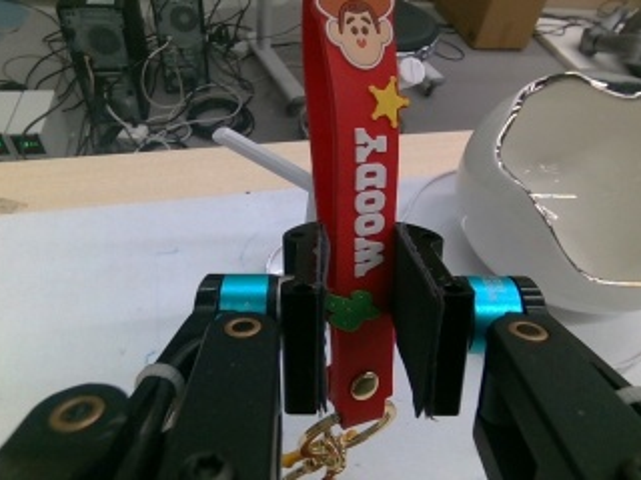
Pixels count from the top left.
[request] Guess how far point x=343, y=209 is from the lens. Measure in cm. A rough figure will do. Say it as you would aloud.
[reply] Ten centimetres.
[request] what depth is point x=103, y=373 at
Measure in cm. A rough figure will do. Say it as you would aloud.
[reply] Twenty-one centimetres.
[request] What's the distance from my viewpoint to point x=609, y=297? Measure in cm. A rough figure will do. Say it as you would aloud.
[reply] Twenty-one centimetres.
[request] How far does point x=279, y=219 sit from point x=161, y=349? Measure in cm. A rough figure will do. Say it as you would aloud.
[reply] Eleven centimetres.
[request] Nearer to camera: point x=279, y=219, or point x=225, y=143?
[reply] Point x=225, y=143.
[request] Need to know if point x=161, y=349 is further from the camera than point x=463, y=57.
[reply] Nope.
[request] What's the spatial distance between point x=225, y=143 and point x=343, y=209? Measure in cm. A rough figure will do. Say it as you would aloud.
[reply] Nine centimetres.
